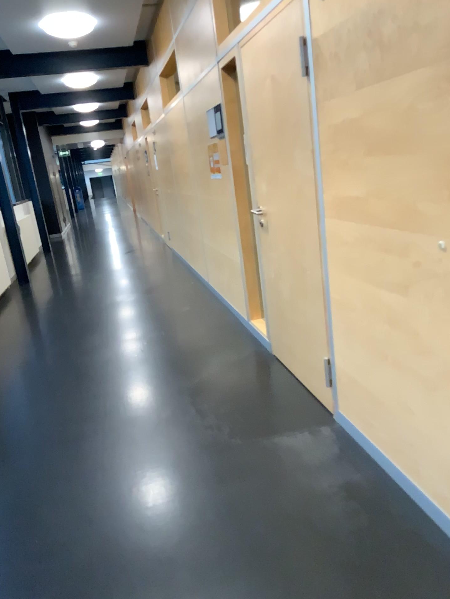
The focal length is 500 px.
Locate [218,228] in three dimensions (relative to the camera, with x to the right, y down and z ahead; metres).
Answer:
(-0.06, -0.63, 4.43)

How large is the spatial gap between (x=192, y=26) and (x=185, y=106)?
0.87 meters

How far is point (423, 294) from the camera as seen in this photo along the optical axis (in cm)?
164

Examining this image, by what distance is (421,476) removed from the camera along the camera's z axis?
1.88 meters

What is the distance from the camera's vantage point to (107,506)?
214cm

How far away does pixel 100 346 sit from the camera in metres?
4.15

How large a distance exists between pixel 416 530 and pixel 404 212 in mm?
1142

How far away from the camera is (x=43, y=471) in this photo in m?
2.48

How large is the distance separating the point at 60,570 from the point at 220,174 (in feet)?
10.1

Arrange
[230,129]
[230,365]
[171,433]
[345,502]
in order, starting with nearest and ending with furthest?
[345,502]
[171,433]
[230,365]
[230,129]

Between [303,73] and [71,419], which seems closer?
[303,73]

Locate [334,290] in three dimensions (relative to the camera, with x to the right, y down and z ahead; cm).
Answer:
(52, -5, 236)

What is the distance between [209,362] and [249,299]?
2.12 feet

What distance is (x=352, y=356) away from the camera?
2283mm

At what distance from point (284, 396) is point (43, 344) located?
7.92ft

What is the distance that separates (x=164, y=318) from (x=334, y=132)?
117 inches

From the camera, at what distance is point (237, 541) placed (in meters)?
1.86

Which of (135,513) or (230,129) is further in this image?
(230,129)

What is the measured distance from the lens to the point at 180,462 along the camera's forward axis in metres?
2.41

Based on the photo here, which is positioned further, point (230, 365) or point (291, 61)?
point (230, 365)

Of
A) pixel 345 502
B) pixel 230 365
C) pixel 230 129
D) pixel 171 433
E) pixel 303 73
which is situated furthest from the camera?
pixel 230 129

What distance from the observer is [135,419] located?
2.88 metres

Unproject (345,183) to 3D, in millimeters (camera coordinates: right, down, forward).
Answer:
(496, -474, 2035)
